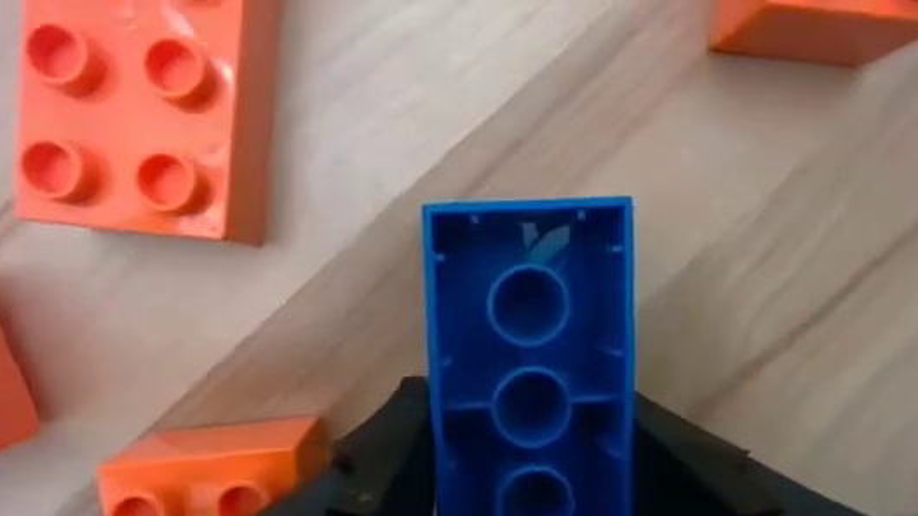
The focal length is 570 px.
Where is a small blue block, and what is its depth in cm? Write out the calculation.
Position in the image: (525, 258)
Endpoints: (432, 407), (630, 401)
Size in the image = √((630 - 432)² + (407 - 401)²) = 198 px
Actual size ≈ 3.1 cm
Depth = focal length × actual size / size in the image = 570 × 3.1 / 198 = 8.9 cm
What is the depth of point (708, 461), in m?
0.072
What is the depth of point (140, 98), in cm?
8.6
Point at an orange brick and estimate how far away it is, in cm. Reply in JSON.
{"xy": [147, 70], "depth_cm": 8.2}
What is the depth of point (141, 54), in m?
0.084
